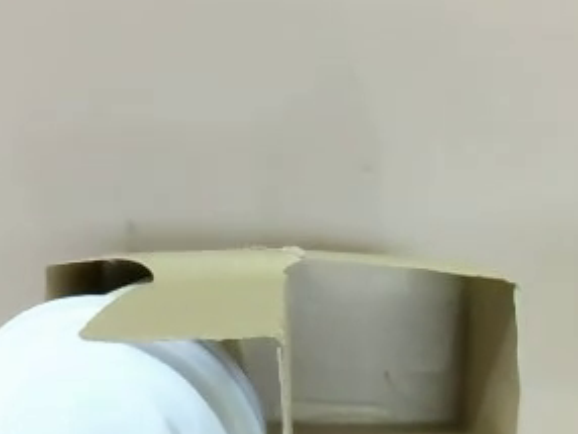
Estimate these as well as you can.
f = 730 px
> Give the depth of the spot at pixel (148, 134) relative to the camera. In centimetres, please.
43.9
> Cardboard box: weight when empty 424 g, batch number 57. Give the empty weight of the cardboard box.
424 g
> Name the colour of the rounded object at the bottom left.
White
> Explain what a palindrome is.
A palindrome is a word or phrase that reads the same forwards and backwards.
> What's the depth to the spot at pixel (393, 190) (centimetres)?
44.6
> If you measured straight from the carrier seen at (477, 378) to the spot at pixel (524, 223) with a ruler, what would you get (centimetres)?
10.3
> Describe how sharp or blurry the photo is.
The photo is somewhat soft and low in resolution, with little fine detail.
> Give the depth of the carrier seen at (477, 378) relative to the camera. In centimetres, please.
43.0
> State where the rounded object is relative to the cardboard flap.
The rounded object is partly under the cardboard flap, at the left side of the box.
